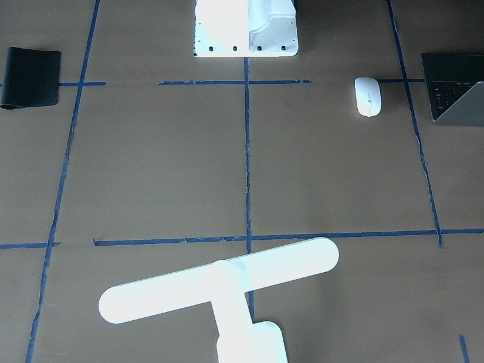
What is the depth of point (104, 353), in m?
0.737
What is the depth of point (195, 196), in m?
0.873
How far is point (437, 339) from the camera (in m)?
0.767
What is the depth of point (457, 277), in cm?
81.7
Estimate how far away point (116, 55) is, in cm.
101.4
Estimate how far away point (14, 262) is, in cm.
79.4
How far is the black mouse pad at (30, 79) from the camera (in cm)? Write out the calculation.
Edges: (2, 77), (59, 81)
Actual size ≈ 13.2 cm
Size in pixels = √((59 - 2)² + (81 - 77)²) = 57 px
Focal length ≈ 400 px
Depth = focal length × actual size / size in pixels = 400 × 13.2 / 57 = 92.6 cm
